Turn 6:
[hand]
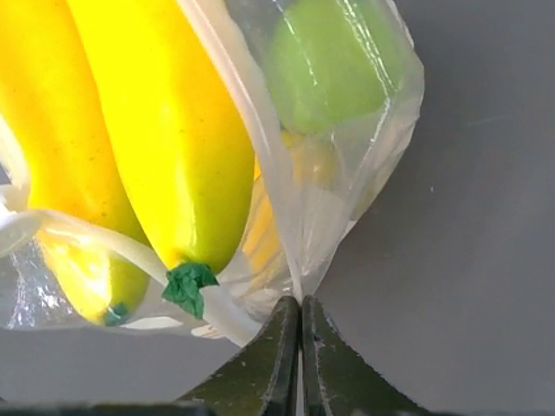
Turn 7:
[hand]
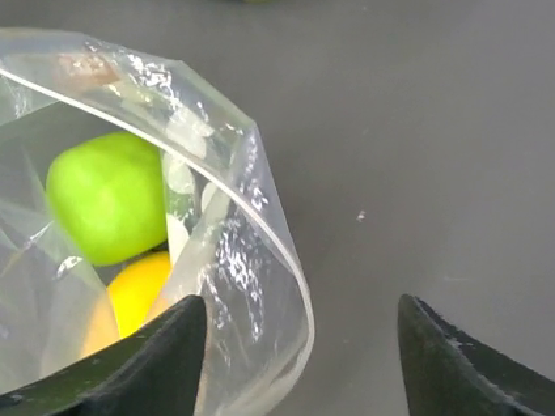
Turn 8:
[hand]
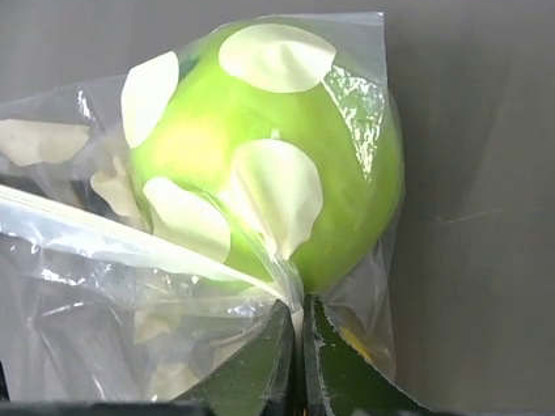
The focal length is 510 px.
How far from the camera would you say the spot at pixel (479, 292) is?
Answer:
~0.159 meters
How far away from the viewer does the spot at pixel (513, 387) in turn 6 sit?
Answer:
~0.253 meters
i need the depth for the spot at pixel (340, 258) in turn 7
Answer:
~0.327 meters
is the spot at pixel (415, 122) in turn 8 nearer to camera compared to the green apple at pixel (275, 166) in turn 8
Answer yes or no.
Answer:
No
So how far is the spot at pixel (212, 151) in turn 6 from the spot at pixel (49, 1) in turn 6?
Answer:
~0.071 meters
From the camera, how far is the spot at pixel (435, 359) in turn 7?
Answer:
~0.102 meters
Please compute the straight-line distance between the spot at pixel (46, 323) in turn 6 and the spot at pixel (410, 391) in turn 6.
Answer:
~0.258 meters
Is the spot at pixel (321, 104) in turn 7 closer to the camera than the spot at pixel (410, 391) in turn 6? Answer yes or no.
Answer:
No
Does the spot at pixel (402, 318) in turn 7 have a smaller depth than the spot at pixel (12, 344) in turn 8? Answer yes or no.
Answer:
Yes
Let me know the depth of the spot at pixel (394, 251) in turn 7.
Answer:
~0.322 meters
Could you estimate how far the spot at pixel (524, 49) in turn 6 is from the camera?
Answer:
~0.287 meters
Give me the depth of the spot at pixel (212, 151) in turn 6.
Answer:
~0.142 meters
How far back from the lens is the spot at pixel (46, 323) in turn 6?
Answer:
~0.372 meters
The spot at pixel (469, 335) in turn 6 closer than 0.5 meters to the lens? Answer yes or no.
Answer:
Yes
